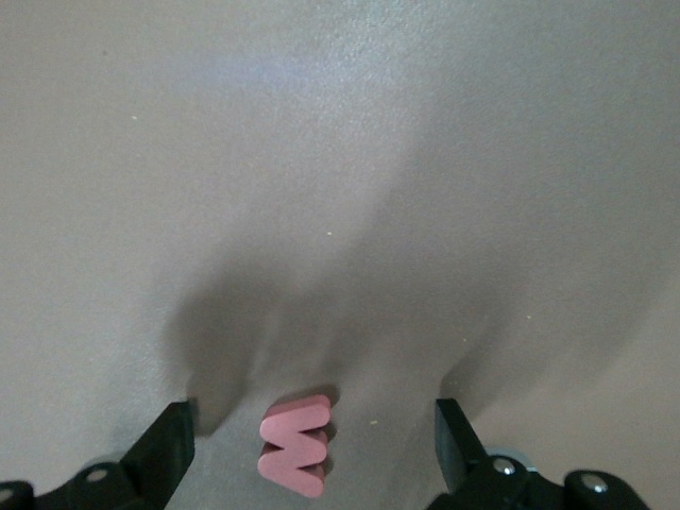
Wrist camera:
What is the true 3D distance from the pink letter near (298, 444) to the surface at (536, 107)?
[A] 139 mm [B] 74 mm
A
how far between the surface at (336, 456) and the surface at (236, 368)
[A] 28 mm [B] 16 mm [C] 49 mm
C
depth of the pink letter near (298, 444)
[A] 75 mm [B] 143 mm
B
I want to know how far the surface at (338, 311) is from the camera.
[A] 979 mm [B] 272 mm [C] 516 mm [D] 144 mm
D
At what distance from the camera does the surface at (558, 346) appear?
[A] 90 mm [B] 144 mm
B
